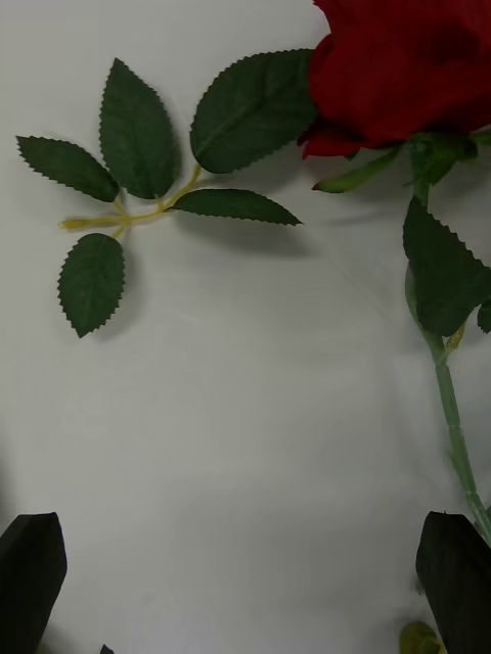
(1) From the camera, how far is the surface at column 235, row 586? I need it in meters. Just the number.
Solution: 0.213
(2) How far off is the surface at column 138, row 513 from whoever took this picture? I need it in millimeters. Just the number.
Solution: 208
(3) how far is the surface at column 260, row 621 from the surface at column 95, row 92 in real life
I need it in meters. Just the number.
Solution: 0.278
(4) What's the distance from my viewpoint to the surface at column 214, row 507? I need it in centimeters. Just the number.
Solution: 20.6
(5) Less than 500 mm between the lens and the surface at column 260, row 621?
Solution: Yes
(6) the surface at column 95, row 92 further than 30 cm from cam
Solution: No
